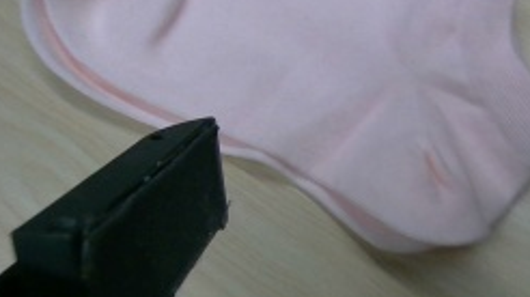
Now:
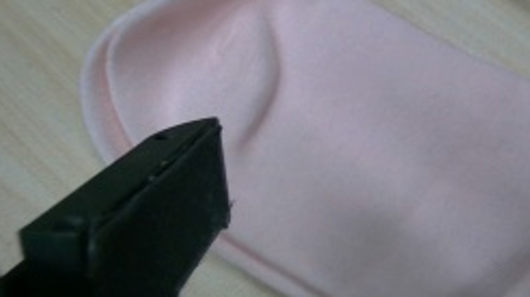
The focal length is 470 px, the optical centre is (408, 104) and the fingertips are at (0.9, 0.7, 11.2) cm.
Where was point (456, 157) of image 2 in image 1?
[321, 32]
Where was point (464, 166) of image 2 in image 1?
[327, 38]
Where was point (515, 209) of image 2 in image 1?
[365, 61]
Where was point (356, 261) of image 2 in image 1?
[243, 107]
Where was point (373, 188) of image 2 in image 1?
[258, 59]
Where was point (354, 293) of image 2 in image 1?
[242, 128]
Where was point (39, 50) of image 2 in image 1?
out of view
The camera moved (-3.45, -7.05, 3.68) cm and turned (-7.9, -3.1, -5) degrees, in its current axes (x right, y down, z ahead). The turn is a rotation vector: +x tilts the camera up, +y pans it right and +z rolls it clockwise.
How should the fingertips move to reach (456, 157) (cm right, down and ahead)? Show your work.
Match in image 1: (321, 32)
Lens distortion: small
Without the rotation = (321, 32) rotated by (7.9, 3.1, 5) degrees = (354, -42)
Disparity in y = -42 - 157 = -199 px
Pixels from centre = -42 - 104 = -146 px
Depth = (focal length * move down - pixels from centre * move ahead) / disparity = (470 * (-7.05) - (-146) * 3.68) / (-199) = (-3313.5 - (-537.28)) / (-199) = -2776.22 / (-199) = 14.0 cm
Right of the camera = (x - centre x) * depth / focal length = (456 - 408) * 14.0 / 470 = 1.4 cm
Down from the camera = (y - centre y) * depth / focal length = (157 - 104) * 14.0 / 470 = 1.6 cm
Offset = (right, down, depth) - fingertips = (1.4, 1.6, 14.0) - (0.9, 0.7, 11.2) = (0.5, 0.9, 2.8) cm
Is that point where the fingertips would close? no
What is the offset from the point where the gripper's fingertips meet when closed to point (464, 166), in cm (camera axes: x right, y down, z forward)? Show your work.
Match in image 1: (327, 38)
Lens distortion: small
Without the rotation = (327, 38) rotated by (7.9, 3.1, 5) degrees = (360, -35)
Disparity in y = -35 - 166 = -201 px
Pixels from centre = -35 - 104 = -139 px
Depth = (focal length * move down - pixels from centre * move ahead) / disparity = (470 * (-7.05) - (-139) * 3.68) / (-201) = (-3313.5 - (-511.52)) / (-201) = -2801.98 / (-201) = 13.9 cm
Right of the camera = (x - centre x) * depth / focal length = (464 - 408) * 13.9 / 470 = 1.7 cm
Down from the camera = (y - centre y) * depth / focal length = (166 - 104) * 13.9 / 470 = 1.8 cm
Offset = (right, down, depth) - fingertips = (1.7, 1.8, 13.9) - (0.9, 0.7, 11.2) = (0.8, 1.1, 2.7) cm
Is that point where the fingertips would close? no
